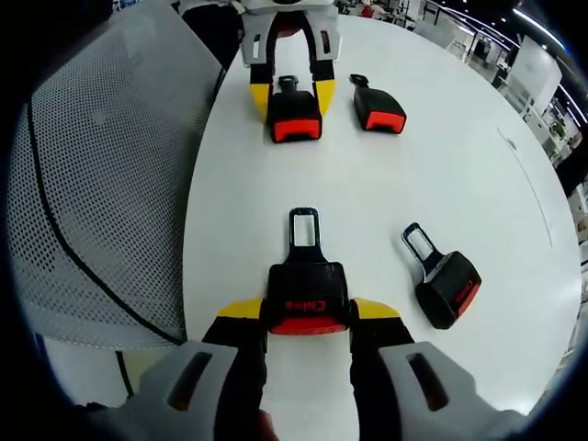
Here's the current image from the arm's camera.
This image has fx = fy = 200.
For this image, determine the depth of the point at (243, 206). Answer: Roughly 16.3 cm.
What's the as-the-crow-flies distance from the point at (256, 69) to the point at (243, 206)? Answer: Looks like 14.4 cm.
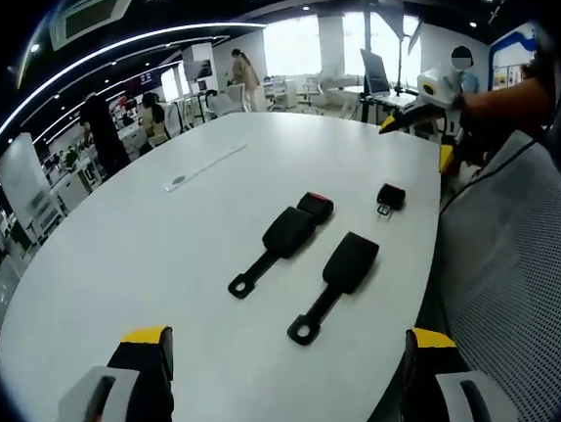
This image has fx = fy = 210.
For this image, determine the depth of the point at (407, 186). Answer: Roughly 38.6 cm.
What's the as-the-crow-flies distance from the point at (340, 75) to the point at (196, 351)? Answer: Looks like 440.7 cm.
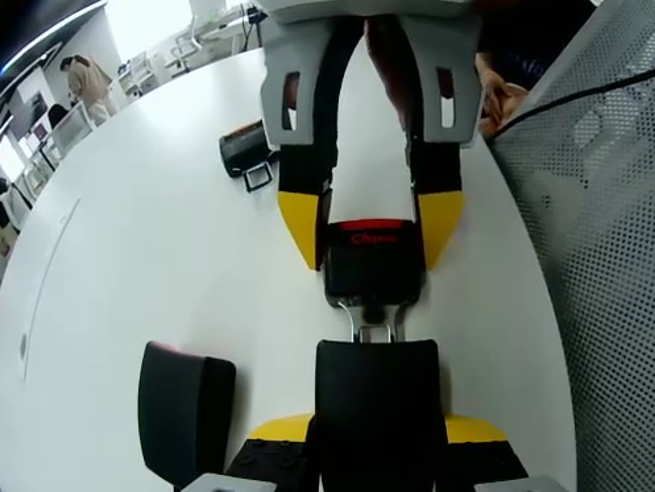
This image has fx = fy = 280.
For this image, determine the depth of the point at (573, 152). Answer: Roughly 12.7 cm.
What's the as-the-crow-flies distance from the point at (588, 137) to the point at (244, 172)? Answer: Looks like 25.6 cm.
